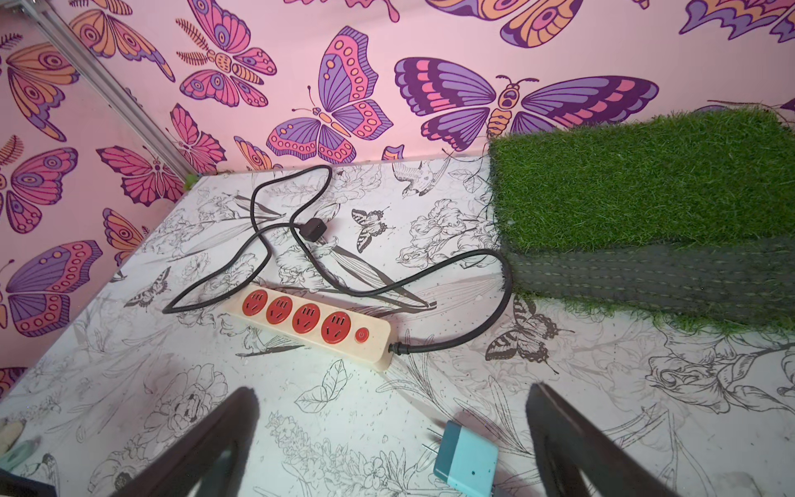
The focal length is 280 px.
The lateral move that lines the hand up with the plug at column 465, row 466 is 2.3 in right.
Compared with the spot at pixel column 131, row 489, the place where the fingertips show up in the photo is higher.
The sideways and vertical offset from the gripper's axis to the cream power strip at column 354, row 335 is 1.7 in left and 5.5 in down.
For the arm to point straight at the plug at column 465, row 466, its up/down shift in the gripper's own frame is 6.5 in down.
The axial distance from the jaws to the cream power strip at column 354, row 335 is 7.0 in.
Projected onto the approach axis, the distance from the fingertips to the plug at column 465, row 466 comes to 2.6 in.
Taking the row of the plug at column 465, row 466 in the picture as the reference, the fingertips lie above it.
